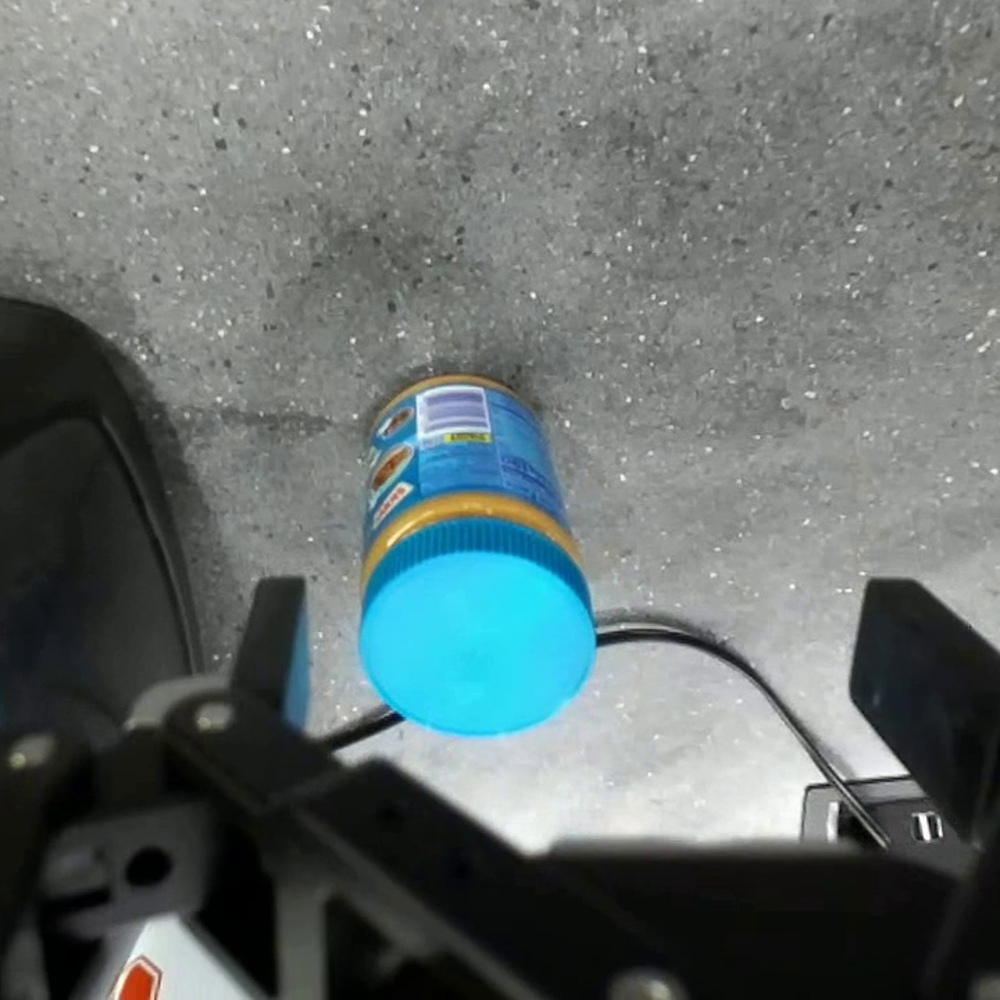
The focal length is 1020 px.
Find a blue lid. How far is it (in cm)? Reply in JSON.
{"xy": [474, 609], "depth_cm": 30.4}
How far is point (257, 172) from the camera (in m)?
0.362
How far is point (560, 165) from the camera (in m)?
0.363
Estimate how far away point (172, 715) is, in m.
0.115
